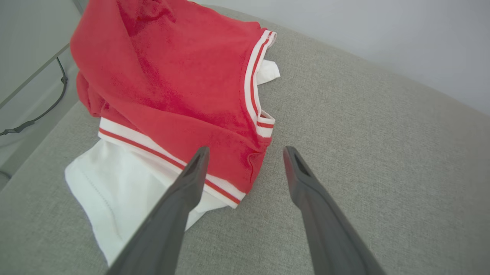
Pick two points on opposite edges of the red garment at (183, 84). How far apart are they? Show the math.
Real size ≈ 19.4 cm
Edges: (75, 30), (272, 128)
Size in pixels = sqrt((272 - 75)^2 + (128 - 30)^2) = 220 px
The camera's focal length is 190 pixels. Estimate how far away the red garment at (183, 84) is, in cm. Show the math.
Distance = focal length * real size / size in pixels = 190 * 19.4 / 220 = 16.8 cm
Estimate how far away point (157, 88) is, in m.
0.166
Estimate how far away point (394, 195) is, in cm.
17.5
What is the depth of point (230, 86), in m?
0.189
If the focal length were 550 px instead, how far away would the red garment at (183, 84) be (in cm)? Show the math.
Distance = focal length * real size / size in pixels = 550 * 19.4 / 220 = 48.5 cm
